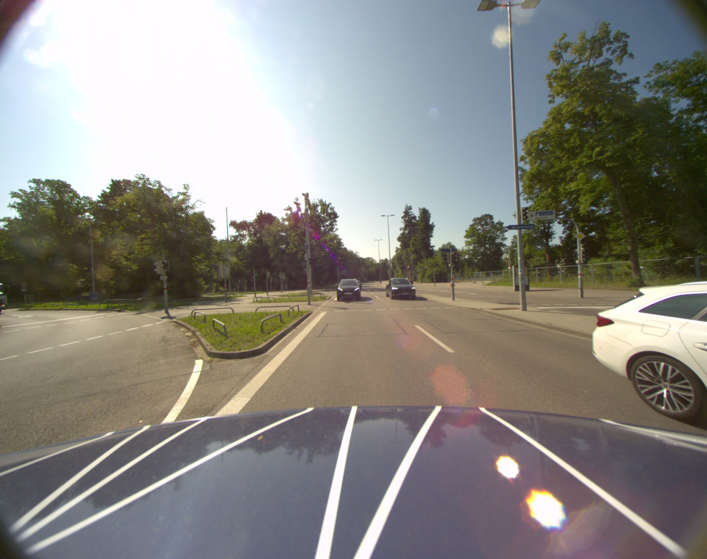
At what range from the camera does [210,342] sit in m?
6.67

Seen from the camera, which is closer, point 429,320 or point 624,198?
point 429,320

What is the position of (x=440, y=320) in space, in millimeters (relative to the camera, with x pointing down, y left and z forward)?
(1497, -3323, 9670)

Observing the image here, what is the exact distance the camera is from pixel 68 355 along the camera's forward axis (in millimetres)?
6693

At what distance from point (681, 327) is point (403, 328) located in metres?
6.22

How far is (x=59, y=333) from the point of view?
33.5 ft

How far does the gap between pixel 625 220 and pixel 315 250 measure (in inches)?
1500

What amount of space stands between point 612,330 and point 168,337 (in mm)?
10794

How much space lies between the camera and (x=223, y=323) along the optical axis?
965cm

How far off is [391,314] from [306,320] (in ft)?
13.0

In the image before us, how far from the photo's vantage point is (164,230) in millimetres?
28604

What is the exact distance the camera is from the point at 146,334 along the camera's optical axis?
900cm

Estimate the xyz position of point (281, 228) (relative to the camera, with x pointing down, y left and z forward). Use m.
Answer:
(-11.94, 16.46, 55.42)

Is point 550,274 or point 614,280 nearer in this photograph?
point 614,280

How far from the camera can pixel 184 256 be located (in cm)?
3069

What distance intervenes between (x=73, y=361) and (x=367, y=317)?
888 cm

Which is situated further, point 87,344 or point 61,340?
point 61,340

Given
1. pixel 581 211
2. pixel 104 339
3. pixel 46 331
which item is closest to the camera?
pixel 104 339

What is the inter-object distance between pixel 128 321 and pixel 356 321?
1182cm

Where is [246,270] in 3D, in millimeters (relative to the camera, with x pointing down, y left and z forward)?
(-2740, 25639, 58570)

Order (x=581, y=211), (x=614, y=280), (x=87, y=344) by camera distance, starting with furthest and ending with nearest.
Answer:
(x=581, y=211) → (x=614, y=280) → (x=87, y=344)

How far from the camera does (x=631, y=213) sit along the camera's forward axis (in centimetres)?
2167

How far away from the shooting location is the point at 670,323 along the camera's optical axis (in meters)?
2.59
